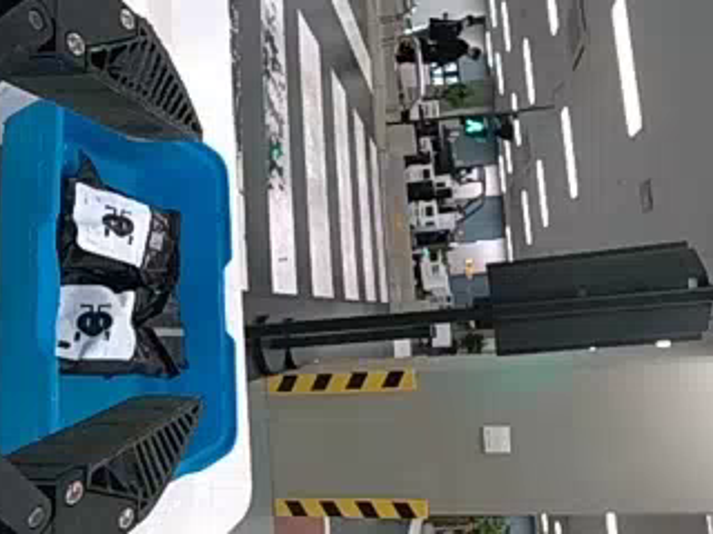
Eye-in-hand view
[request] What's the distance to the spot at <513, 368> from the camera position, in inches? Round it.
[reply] approximately 91 inches
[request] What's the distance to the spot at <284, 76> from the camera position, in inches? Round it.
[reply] approximately 127 inches
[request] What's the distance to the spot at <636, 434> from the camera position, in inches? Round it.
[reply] approximately 85 inches
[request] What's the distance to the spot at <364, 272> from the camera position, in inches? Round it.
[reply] approximately 209 inches
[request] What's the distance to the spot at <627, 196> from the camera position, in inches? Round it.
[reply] approximately 179 inches
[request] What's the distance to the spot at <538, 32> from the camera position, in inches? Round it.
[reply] approximately 267 inches
